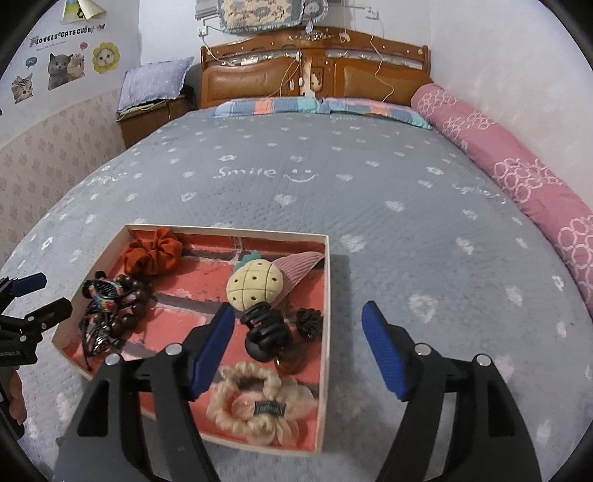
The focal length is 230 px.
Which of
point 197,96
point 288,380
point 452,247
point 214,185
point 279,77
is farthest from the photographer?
point 197,96

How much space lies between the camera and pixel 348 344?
209 mm

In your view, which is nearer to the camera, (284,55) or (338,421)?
(338,421)

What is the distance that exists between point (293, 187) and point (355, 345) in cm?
32.9

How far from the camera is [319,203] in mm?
403

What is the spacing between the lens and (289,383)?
16.9cm

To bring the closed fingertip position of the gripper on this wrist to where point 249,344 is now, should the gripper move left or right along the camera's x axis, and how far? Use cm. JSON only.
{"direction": "left", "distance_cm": 4.5}

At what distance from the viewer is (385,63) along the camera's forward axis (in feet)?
3.913

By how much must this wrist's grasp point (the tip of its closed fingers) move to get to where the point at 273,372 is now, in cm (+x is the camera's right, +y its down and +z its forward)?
(-2.0, 6.9, 3.7)

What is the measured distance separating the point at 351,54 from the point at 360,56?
0.064 meters

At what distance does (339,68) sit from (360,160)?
122.5 centimetres

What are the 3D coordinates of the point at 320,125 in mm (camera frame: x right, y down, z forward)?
(99, -500, 880)

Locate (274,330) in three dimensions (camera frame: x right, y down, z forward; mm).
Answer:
(-19, 70, 176)

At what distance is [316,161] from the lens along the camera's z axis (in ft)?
1.842

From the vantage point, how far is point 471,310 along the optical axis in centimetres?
21.9

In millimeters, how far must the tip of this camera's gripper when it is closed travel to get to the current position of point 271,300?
94

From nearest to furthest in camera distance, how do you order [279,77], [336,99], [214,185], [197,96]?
[214,185], [336,99], [279,77], [197,96]

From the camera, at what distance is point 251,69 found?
1297 millimetres

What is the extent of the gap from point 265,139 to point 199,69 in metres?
1.403

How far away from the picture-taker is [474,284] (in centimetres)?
24.8

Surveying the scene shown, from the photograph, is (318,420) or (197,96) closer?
(318,420)

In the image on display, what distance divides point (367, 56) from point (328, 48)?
289 millimetres

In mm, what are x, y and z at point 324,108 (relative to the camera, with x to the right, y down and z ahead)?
(152, -748, 1104)

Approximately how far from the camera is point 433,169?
55.2 cm

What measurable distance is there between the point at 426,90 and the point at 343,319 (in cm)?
157.6

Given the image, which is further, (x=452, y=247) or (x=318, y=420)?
(x=452, y=247)

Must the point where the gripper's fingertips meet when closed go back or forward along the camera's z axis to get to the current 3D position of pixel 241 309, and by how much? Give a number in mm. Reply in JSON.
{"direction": "forward", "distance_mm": 86}
